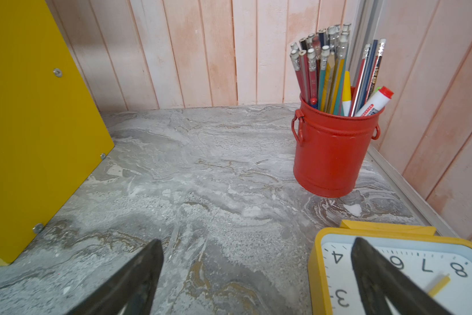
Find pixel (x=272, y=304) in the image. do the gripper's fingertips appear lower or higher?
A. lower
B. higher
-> B
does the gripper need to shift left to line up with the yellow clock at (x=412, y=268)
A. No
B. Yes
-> A
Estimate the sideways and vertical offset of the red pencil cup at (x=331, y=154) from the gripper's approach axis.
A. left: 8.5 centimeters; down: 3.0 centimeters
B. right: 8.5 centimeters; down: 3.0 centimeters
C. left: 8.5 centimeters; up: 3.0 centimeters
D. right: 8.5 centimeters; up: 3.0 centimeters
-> B
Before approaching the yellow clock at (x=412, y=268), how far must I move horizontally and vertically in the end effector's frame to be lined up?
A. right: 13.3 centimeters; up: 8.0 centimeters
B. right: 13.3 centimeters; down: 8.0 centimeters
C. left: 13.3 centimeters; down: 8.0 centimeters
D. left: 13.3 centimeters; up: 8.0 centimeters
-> B
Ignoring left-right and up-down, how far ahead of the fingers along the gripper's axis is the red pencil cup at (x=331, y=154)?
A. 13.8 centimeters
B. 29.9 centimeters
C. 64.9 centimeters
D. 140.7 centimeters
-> A
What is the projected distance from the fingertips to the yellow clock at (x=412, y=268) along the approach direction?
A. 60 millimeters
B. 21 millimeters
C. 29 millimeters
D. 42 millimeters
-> D
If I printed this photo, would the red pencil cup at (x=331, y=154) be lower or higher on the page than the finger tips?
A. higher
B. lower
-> A
